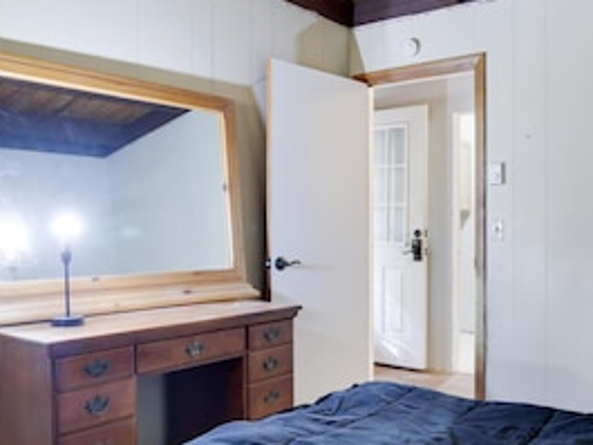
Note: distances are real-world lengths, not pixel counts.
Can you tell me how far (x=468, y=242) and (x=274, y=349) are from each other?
262 centimetres

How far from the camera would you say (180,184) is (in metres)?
3.18

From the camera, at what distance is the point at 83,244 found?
9.16 feet

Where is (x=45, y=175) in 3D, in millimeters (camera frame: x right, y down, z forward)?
(-954, -184, 2740)

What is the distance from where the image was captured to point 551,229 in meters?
3.18

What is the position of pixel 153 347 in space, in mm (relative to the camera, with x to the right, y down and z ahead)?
(-498, 455, 2469)

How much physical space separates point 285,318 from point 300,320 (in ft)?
1.40

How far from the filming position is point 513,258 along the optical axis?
3.34m

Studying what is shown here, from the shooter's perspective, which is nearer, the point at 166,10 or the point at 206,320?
the point at 206,320

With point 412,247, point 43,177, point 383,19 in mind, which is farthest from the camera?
point 412,247

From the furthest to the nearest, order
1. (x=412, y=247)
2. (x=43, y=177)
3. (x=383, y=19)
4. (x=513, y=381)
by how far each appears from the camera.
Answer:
(x=412, y=247) → (x=383, y=19) → (x=513, y=381) → (x=43, y=177)

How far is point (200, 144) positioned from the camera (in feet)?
10.7

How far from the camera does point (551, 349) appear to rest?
10.4 ft

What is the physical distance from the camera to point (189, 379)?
3.03 meters

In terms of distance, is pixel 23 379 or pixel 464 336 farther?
pixel 464 336

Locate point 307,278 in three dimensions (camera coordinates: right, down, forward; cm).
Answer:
(8, 30, 347)

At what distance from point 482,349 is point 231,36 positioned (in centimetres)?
212

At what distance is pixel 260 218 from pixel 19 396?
5.06ft

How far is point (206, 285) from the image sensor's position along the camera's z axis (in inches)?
125

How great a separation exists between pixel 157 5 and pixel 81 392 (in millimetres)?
1787

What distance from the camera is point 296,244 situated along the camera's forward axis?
344 cm

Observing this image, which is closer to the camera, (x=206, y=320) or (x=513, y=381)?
(x=206, y=320)

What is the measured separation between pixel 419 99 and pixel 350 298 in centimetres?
209
